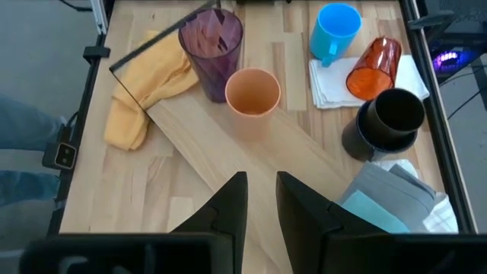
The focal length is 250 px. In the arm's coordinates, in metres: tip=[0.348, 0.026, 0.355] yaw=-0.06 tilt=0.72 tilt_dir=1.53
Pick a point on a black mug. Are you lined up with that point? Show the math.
Black mug: pixel (366, 149)
Spot straight below the gripper: (252, 218)
Offset right in the picture ~ 0.205 m
Offset up in the picture ~ 0.113 m
Picture right, in the arm's axes = (cos(yaw), sin(yaw)) = (cos(-0.06), sin(-0.06)) = (0.998, -0.060)
Picture up, in the arm's axes = (-sin(yaw), cos(yaw)) = (0.060, 0.998)
Move = offset right * picture right + offset up * picture up = 0.205 * (0.998, -0.060) + 0.113 * (0.060, 0.998) = (0.211, 0.100) m
Goal = tip + move = (0.348, 0.026) + (0.211, 0.100) = (0.559, 0.126) m
Distance to move = sqrt(0.211**2 + 0.100**2) = 0.233 m
Lined up (within 0.02 m)? 0.233 >= 0.02, so no
